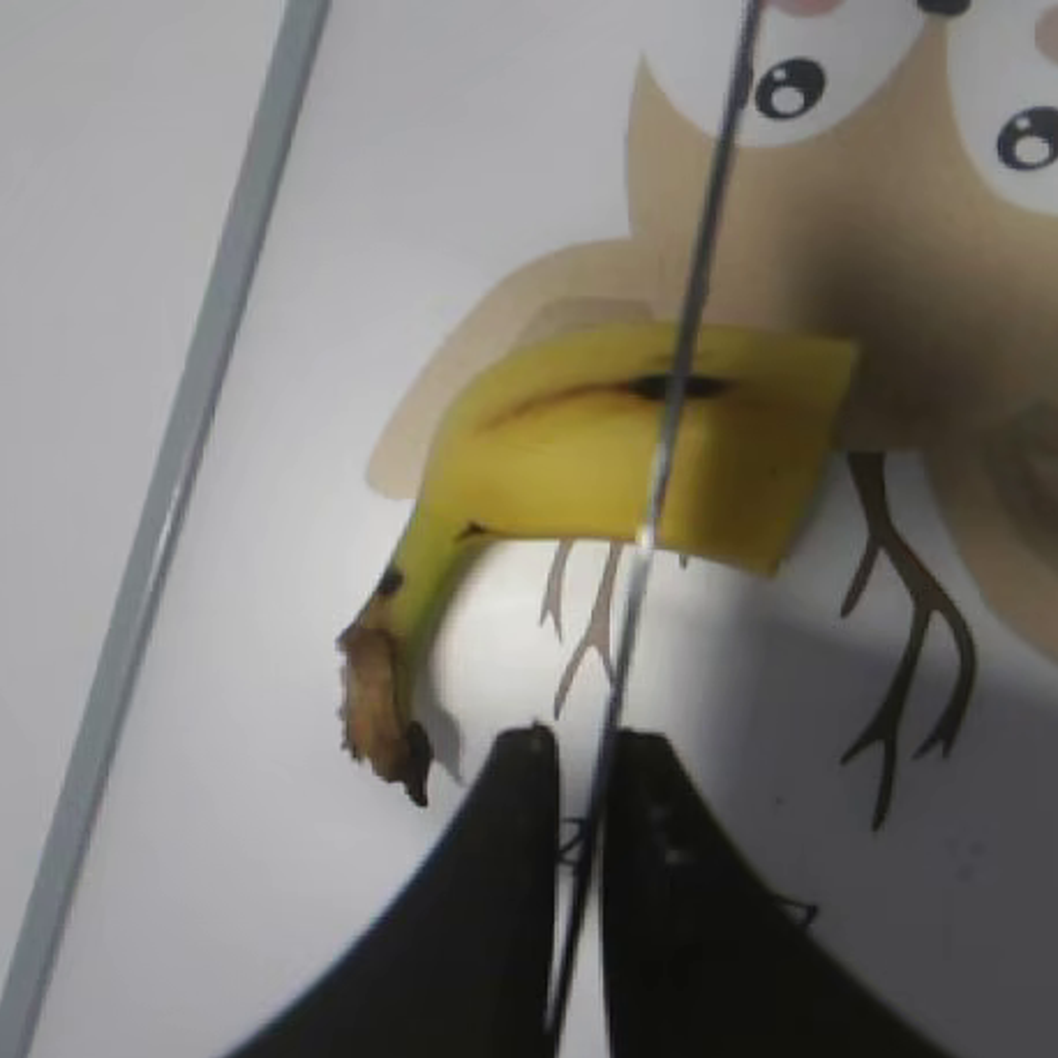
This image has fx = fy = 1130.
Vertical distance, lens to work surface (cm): 18.7
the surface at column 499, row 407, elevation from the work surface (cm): 2.5
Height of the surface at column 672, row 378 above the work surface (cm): 3.4
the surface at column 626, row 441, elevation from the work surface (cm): 3.1
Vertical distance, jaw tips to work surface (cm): 6.9
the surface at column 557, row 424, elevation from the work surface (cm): 2.8
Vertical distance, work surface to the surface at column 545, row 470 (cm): 2.7
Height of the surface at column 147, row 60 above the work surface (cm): 0.0
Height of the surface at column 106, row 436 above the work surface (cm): 0.0
